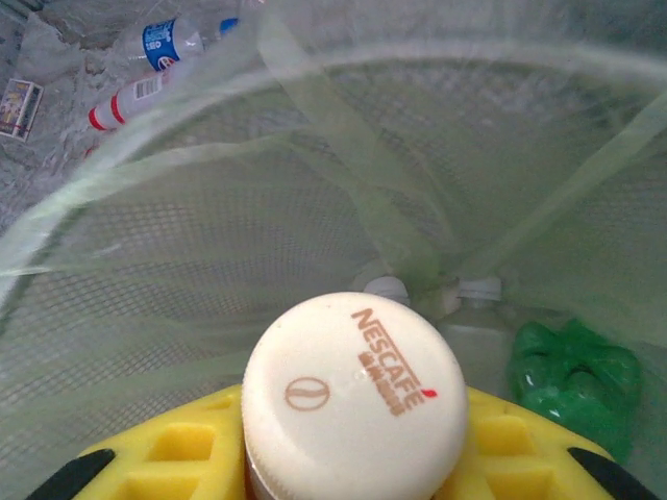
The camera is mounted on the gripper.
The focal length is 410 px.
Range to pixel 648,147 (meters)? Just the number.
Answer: 0.074
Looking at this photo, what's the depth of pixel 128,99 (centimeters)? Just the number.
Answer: 46.4
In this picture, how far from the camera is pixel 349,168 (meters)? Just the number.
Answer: 0.118
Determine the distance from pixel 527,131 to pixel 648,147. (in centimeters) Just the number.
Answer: 2.1
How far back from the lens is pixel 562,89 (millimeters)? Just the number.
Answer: 72
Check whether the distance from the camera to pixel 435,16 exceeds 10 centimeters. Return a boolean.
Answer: False
